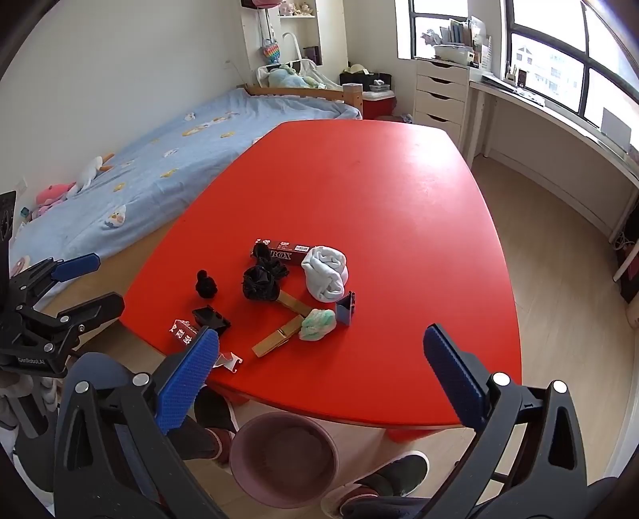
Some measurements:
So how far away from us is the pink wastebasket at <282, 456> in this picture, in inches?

About 18.5 in from the camera.

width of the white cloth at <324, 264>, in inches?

The white cloth at <324, 264>: about 1.7 in.

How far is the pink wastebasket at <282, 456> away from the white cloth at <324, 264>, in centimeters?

About 55.4 cm.

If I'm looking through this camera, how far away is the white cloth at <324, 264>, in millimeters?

Its depth is about 239 mm.

